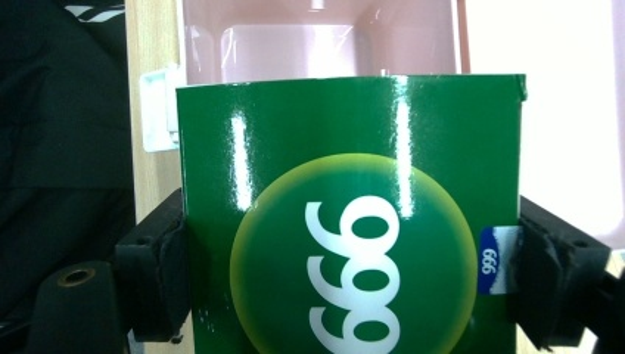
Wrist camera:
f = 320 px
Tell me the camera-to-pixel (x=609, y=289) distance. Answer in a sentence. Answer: From where the picture was taken, pixel (x=609, y=289) is about 6.2 centimetres away.
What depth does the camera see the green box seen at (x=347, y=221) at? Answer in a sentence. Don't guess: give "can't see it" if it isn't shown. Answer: The camera sees the green box seen at (x=347, y=221) at a depth of 7.2 centimetres.
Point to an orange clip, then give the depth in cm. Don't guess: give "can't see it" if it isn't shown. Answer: can't see it
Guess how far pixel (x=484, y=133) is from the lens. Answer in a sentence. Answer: From the lens, pixel (x=484, y=133) is about 7.1 centimetres away.
